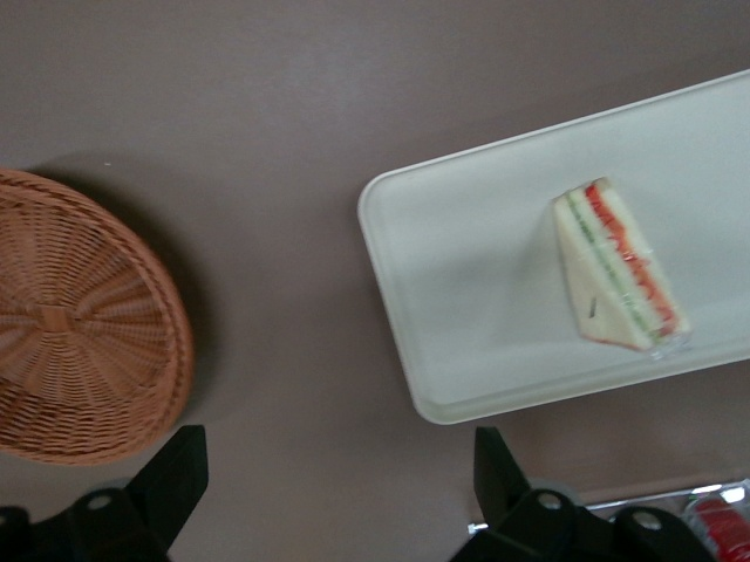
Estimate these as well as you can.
1. What's the sideways correction so the jaws line up with the tray seen at (459, 228)?
Right 88 mm.
2. How much approach distance remains between the fingertips and the tray seen at (459, 228)?
Approximately 262 mm.
3. How far do you have to raise or lower the gripper, in its own frame, to point straight at the tray seen at (459, 228)?
Up 63 mm.
4. Estimate how far the basket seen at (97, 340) sits to the left or right of the gripper tips.
Left 265 mm.
